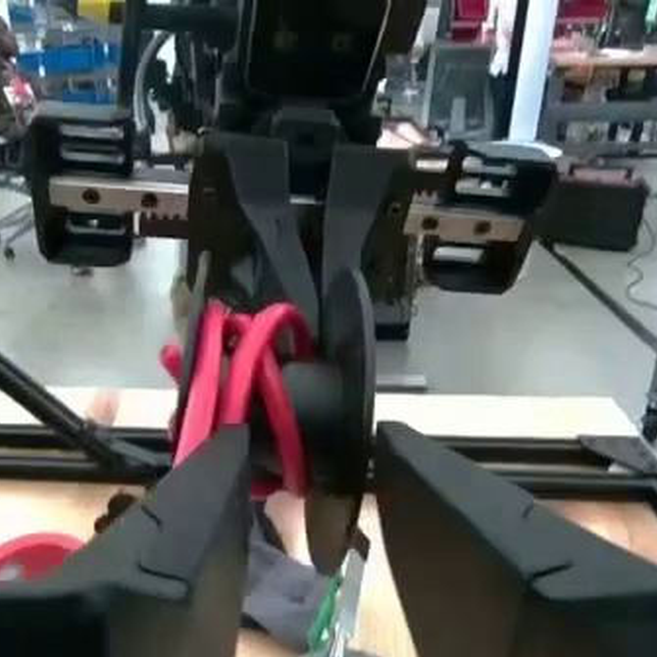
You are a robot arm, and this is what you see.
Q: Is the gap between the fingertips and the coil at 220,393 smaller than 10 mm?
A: No
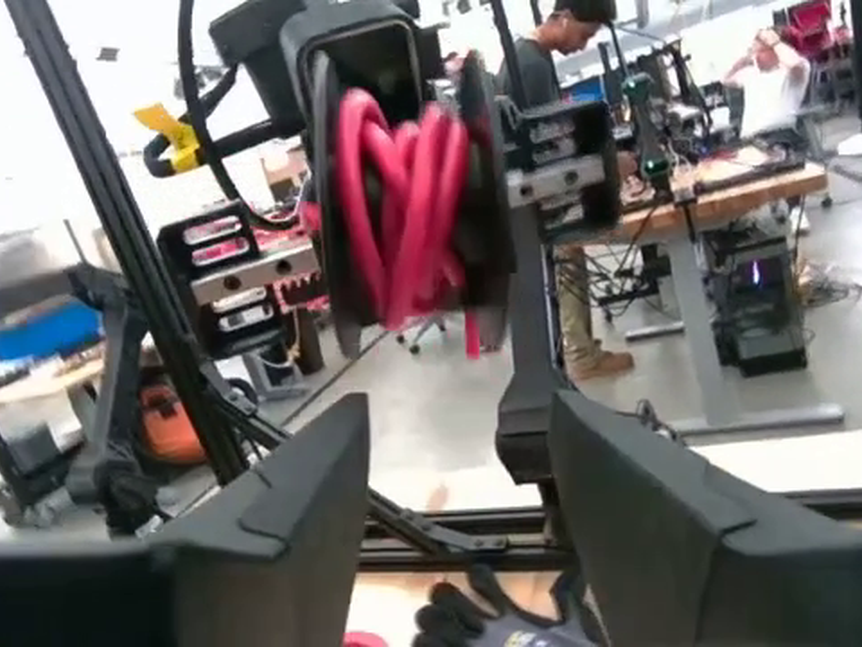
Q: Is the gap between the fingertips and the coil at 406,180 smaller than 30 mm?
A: No
